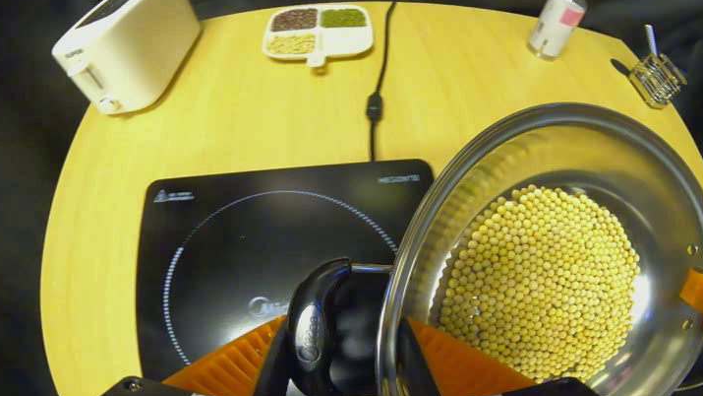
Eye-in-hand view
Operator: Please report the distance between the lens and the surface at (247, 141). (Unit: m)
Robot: 0.335 m
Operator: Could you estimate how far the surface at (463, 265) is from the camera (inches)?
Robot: 7.6 in
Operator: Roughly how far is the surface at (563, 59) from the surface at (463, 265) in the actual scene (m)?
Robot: 0.506 m
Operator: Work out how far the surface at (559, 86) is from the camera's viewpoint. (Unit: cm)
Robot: 38.7 cm
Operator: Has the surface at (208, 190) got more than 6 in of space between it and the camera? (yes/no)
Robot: Yes
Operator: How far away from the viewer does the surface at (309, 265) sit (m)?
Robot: 0.235 m
